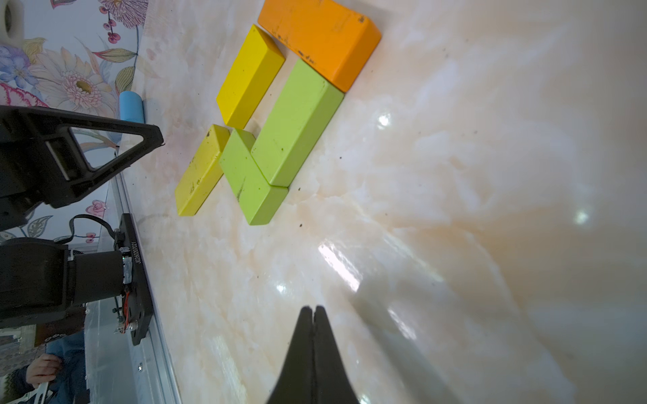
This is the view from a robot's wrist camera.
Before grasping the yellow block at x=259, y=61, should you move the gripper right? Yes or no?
no
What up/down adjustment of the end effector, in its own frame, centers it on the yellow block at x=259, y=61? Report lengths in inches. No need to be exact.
4 inches up
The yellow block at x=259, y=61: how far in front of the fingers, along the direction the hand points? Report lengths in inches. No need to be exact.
4 inches
